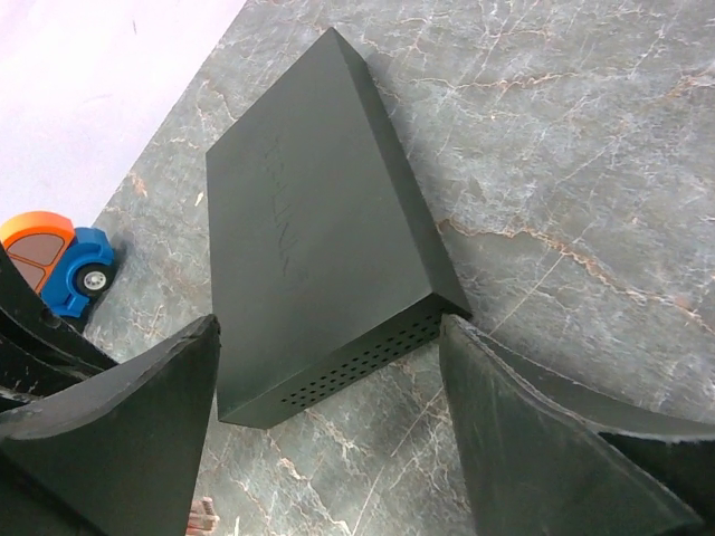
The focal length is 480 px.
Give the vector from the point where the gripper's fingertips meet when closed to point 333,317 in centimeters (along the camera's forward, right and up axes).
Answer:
(1.0, 0.1, 0.1)

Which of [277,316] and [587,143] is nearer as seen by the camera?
[587,143]

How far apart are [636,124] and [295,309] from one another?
0.122 m

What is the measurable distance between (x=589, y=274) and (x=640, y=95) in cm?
5.7

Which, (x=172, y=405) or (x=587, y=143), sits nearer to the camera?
(x=172, y=405)

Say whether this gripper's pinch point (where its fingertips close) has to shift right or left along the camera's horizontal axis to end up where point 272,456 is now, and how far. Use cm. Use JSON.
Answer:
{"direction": "left", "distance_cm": 2.5}

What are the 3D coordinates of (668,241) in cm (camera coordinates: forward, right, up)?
(12.8, 8.0, 0.7)

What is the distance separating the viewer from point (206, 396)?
13.0 cm

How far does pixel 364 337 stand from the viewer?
15.1 cm

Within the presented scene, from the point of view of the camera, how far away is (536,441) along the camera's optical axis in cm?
8.0

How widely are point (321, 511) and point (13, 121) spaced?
454mm

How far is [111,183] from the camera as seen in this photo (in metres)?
0.483

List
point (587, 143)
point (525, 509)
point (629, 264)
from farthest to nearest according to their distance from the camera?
1. point (587, 143)
2. point (629, 264)
3. point (525, 509)

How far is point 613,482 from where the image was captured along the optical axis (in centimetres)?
5.9

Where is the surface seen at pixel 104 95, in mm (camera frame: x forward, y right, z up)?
(445, -241, 164)

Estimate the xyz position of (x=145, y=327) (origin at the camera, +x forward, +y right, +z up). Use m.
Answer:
(0.297, -0.134, -0.038)

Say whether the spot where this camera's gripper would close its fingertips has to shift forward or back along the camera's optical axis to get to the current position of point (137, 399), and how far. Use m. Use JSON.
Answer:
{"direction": "back", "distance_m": 0.064}

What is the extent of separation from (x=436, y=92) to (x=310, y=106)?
0.057 meters

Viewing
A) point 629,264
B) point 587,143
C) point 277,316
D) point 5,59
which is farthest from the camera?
point 5,59

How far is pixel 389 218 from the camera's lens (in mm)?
161

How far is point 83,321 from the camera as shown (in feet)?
1.186

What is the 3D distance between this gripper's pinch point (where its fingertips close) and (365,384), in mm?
35

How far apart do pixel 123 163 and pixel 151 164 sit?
0.345 ft

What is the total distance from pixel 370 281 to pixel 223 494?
0.117 meters

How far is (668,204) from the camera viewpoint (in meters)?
0.131

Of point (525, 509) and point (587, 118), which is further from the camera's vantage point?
point (587, 118)

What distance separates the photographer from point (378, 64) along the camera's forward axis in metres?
0.238
